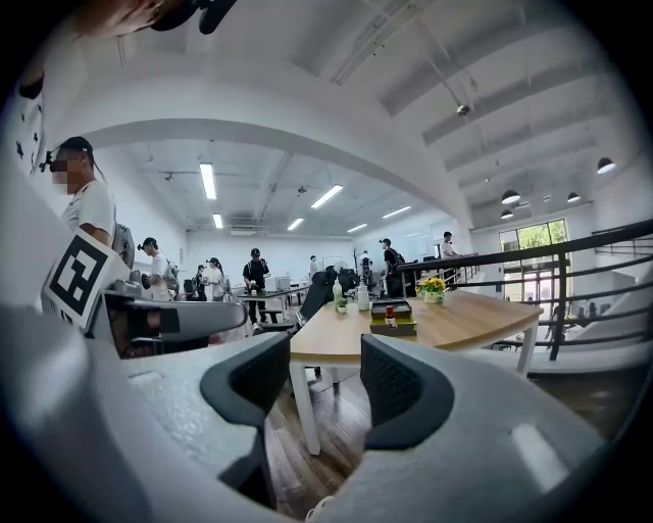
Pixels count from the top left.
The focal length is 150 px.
1. how far away is the point at (365,288) from the camera in this shot
(Unit: meters) Format: JSON
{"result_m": 1.03}
2. I want to know how far the point at (288,171) is from the camera. (Unit: meters) Format: JSON
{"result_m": 3.44}
3. Which object lies further away from the lens, the box at (391,328) or the point at (294,134)? Format: JSON
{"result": "point at (294,134)"}
4. Guess how far the point at (230,312) is from the lens. (Unit: meters) Format: JSON
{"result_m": 0.11}
5. Estimate the real-world distance between the box at (391,328) and the point at (294,134). (Unit: meters) Format: JSON
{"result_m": 1.46}
6. What is the distance between the camera and the point at (308,306)? (Unit: meters) Format: JSON
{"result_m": 1.49}
7. How much distance separates the camera from the point at (253,229)? (Unit: meters) Format: JSON
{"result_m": 5.66}
8. Say the depth of the point at (243,240). (Unit: meters) Format: JSON
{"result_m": 5.67}
